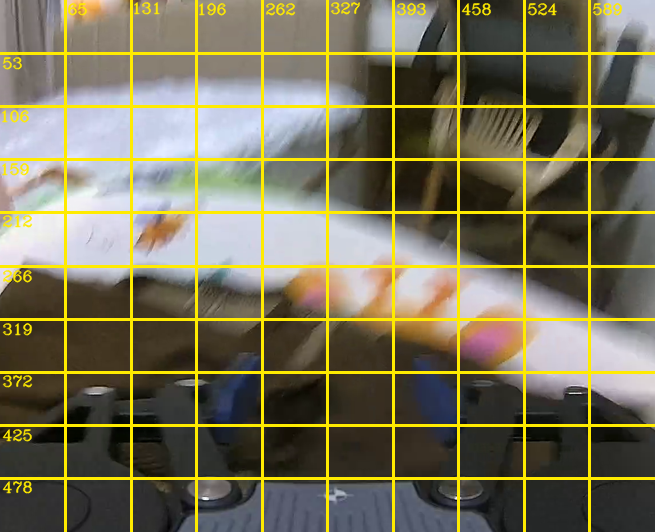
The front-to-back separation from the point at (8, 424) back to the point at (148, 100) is 97.5 centimeters.
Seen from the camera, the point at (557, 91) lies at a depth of 86.4 centimeters.
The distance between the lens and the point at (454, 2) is 92.9 centimeters.
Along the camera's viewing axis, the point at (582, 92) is 73.9 centimeters out.
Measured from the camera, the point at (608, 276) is 127.2 centimeters away.
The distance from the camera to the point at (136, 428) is 8.0 centimeters.
